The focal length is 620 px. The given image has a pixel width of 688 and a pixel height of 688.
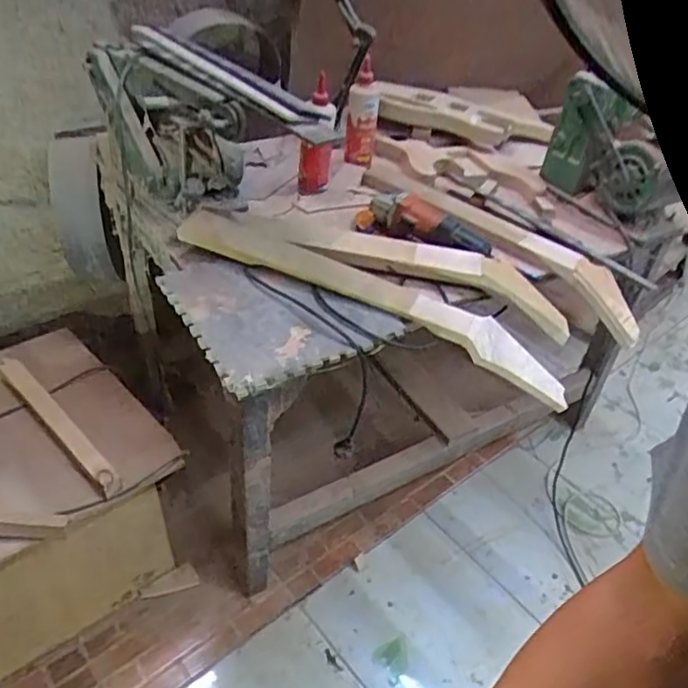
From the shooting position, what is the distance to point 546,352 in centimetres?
220.0

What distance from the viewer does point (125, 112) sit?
3.363 feet

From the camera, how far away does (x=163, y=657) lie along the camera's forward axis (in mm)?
1229

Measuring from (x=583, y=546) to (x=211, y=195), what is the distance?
1186 mm

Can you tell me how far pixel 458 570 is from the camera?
1.449 metres

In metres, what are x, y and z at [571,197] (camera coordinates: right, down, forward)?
(0.500, -0.322, 1.372)

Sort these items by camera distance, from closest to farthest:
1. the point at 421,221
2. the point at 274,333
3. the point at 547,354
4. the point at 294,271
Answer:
the point at 274,333 → the point at 294,271 → the point at 421,221 → the point at 547,354

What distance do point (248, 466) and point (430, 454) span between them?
524 millimetres

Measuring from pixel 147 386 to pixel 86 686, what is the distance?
2.209 feet

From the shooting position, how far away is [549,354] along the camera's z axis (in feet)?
7.212

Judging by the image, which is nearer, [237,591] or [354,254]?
[354,254]

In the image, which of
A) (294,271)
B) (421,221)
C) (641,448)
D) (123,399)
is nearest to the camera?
(294,271)

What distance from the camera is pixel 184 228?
3.507ft

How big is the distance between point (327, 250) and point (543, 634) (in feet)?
2.492

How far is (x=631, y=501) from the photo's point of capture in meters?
1.651

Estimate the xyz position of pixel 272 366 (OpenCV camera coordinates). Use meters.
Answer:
(-0.100, 0.031, 0.880)

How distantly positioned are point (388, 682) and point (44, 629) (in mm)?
674

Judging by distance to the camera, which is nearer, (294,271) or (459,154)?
(294,271)

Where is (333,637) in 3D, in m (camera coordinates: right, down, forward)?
(-0.023, 0.609, 1.292)

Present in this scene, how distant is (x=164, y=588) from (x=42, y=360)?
0.566 metres

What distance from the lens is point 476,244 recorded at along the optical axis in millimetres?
1104

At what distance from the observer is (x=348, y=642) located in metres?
1.286
